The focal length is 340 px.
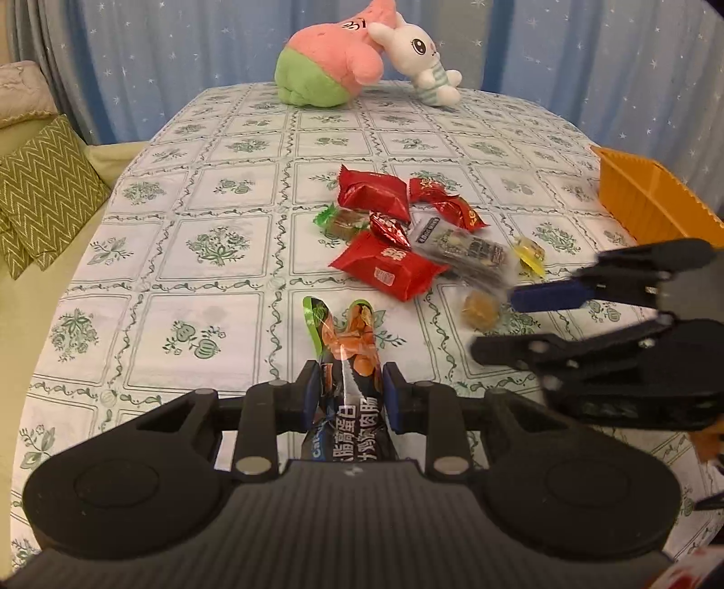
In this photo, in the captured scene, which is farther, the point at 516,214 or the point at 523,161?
the point at 523,161

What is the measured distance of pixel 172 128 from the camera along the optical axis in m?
0.420

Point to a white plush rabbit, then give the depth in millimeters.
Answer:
(422, 56), 437 millimeters

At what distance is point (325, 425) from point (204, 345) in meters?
0.103

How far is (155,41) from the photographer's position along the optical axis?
67.5 centimetres

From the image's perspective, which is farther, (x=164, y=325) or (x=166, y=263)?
(x=166, y=263)

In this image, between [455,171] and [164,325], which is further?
[455,171]

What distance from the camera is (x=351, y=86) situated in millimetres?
422

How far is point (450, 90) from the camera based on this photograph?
0.477 m

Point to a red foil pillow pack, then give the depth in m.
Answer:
(391, 271), 0.210 m

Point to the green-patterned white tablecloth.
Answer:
(217, 253)

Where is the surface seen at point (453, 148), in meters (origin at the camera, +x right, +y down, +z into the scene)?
(0.126, -0.172, 0.386)

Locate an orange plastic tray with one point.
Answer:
(651, 199)

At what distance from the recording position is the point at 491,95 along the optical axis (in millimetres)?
656

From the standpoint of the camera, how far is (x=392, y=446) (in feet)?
0.403

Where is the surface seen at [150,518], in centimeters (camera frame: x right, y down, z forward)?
(-3.4, 3.9, 3.9)

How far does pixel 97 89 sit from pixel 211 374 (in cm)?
125.2

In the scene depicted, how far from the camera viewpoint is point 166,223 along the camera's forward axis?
0.265 metres

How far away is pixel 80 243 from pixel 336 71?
0.860 metres

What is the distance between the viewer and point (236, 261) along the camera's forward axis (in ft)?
0.784

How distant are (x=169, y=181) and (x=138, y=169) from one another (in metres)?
0.071
